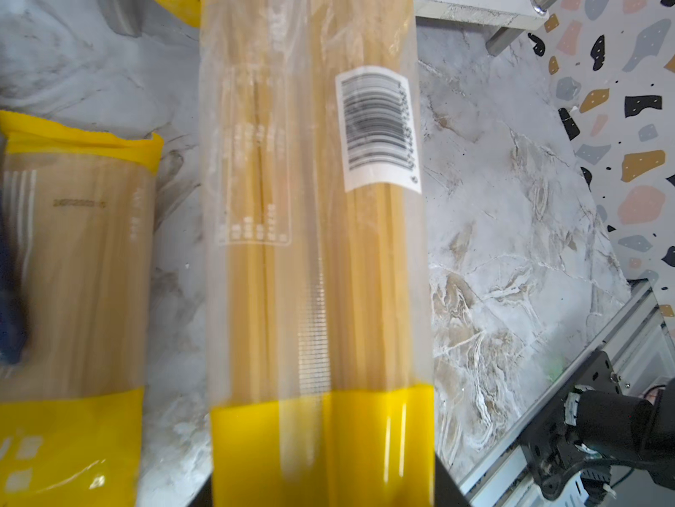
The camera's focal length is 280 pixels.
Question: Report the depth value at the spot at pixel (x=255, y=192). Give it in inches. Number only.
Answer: 3

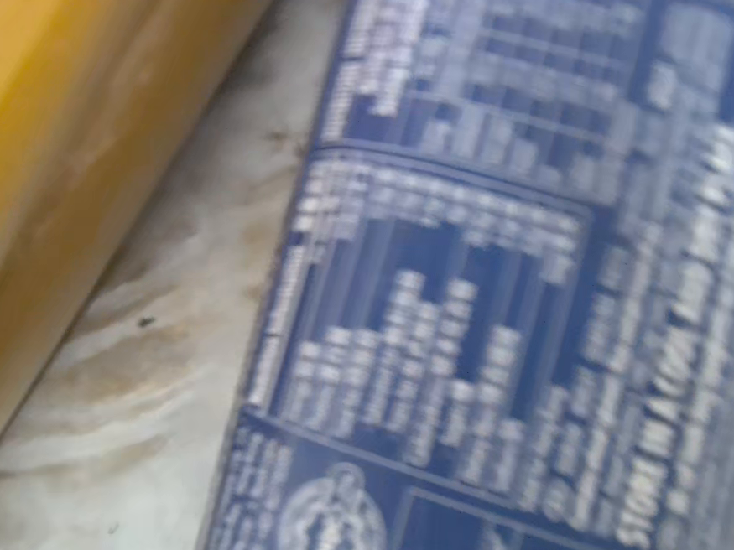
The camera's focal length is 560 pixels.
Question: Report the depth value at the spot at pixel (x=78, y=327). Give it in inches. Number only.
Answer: 4

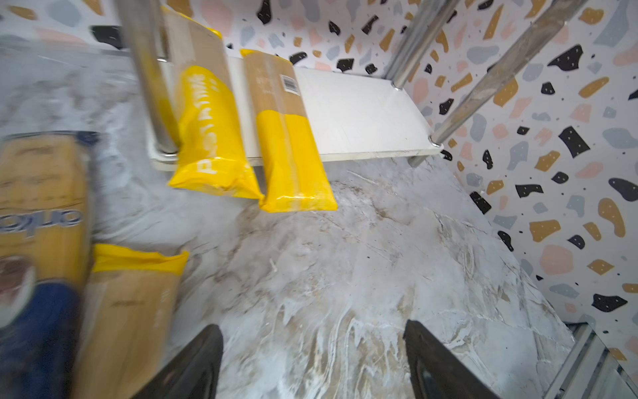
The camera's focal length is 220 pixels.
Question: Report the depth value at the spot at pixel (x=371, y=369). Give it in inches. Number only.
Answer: 11

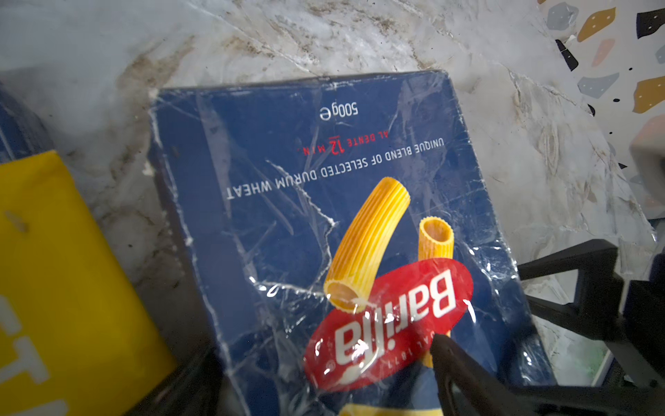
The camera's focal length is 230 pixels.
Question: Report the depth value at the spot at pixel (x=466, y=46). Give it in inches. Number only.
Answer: 10

